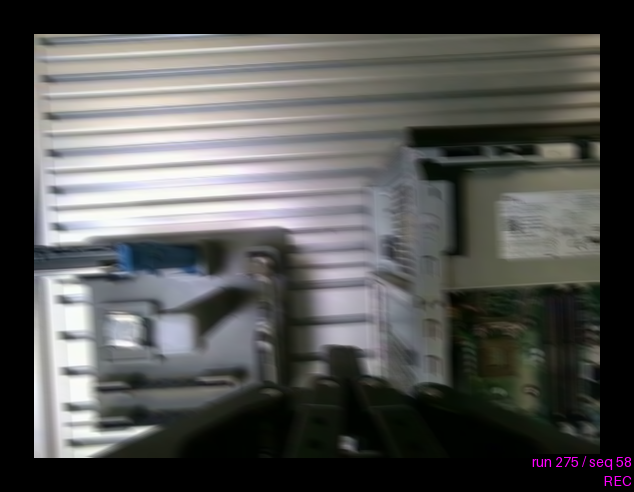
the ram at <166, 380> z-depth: 0.369 m.
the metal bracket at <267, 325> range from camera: 0.304 m.
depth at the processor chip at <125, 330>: 0.360 m.
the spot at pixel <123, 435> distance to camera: 0.381 m.
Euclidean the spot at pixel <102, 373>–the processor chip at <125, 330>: 0.061 m.
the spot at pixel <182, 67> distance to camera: 0.373 m.
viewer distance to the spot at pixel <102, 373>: 0.372 m.
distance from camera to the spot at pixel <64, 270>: 0.224 m.
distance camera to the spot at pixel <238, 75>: 0.373 m.
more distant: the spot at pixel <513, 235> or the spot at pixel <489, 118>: The spot at pixel <489, 118>.
